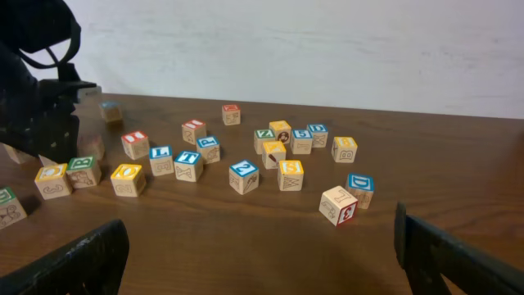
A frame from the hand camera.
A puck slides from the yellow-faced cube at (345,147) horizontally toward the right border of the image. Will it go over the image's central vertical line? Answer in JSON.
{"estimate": "no"}
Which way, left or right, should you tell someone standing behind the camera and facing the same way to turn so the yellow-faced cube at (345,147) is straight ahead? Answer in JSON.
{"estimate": "right"}
